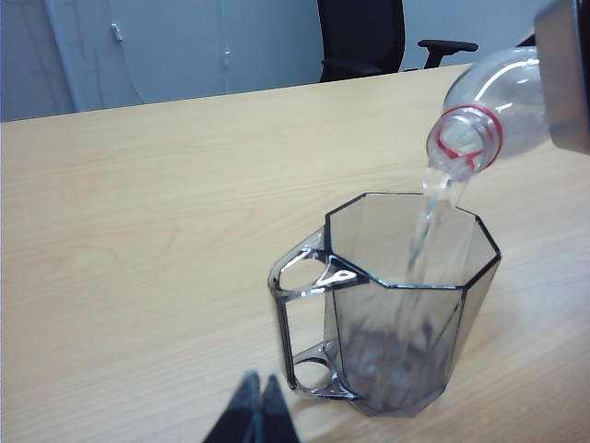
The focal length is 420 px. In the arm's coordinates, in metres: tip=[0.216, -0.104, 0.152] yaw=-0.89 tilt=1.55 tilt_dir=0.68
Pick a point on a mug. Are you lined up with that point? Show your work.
Mug: pixel (406, 305)
Spot straight below the gripper: below the image
Gap right in the image ≈ 0.050 m
Gap up in the image ≈ 0.069 m
Image right, in the arm's axes = (cos(yaw), sin(yaw)) = (cos(-0.89), sin(-0.89)) = (0.629, -0.777)
Image up, in the arm's axes = (-sin(yaw), cos(yaw)) = (0.777, 0.629)
Move = gap right × image right + gap up × image up = 0.050 × (0.629, -0.777) + 0.069 × (0.777, 0.629) = (0.085, 0.005) m
Goal = tip + move = (0.216, -0.104) + (0.085, 0.005) = (0.301, -0.099) m
Distance to move = √(0.085² + 0.005²) = 0.085 m
Lined up (within 0.02 m)? 0.085 ≥ 0.02, so no
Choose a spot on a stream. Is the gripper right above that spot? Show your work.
Stream: pixel (424, 231)
Spot straight below the gripper: below the image
Gap right in the image ≈ 0.073 m
Gap up in the image ≈ 0.131 m
Image right, in the arm's axes = (cos(yaw), sin(yaw)) = (cos(-0.89), sin(-0.89)) = (0.629, -0.777)
Image up, in the arm's axes = (-sin(yaw), cos(yaw)) = (0.777, 0.629)
Move = gap right × image right + gap up × image up = 0.073 × (0.629, -0.777) + 0.131 × (0.777, 0.629) = (0.148, 0.026) m
Goal = tip + move = (0.216, -0.104) + (0.148, 0.026) = (0.364, -0.078) m
Distance to move = √(0.148² + 0.026²) = 0.150 m
Lined up (within 0.02 m)? 0.150 ≥ 0.02, so no
